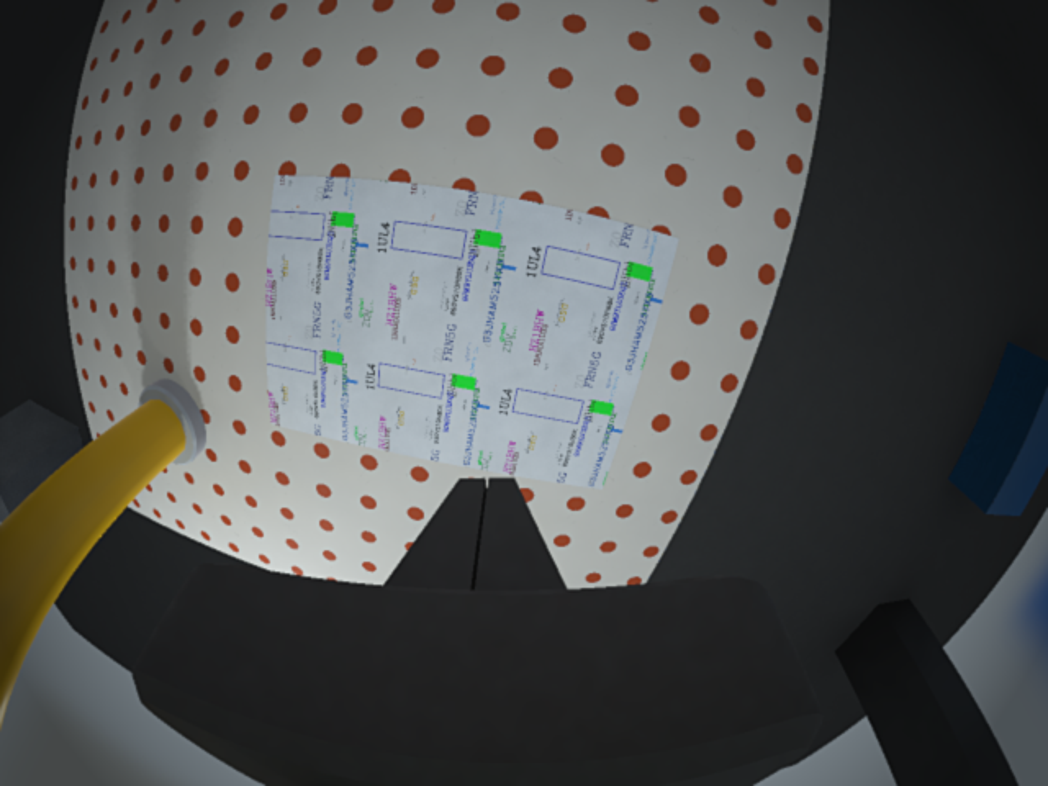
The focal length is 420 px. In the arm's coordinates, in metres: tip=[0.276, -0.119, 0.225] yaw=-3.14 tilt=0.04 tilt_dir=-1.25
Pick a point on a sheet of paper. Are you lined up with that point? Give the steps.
Sheet of paper: pixel (457, 325)
Where the gripper would land: (513, 319)
Error right in the picture ≈ -0.040 m
Error up in the picture ≈ -0.003 m
Picture right, in the arm's axes = (cos(yaw), sin(yaw)) = (cos(-3.14), sin(-3.14)) = (-1.000, -0.002)
Picture up, in the arm's axes = (-sin(yaw), cos(yaw)) = (0.002, -1.000)
Move = error right × picture right + error up × picture up = -0.040 × (-1.000, -0.002) + (-0.003) × (0.002, -1.000) = (0.040, 0.003) m
Goal = tip + move = (0.276, -0.119) + (0.040, 0.003) = (0.316, -0.116) m
Distance to move = √(0.040² + 0.003²) = 0.040 m
Lined up (within 0.02 m)? 0.040 ≥ 0.02, so no
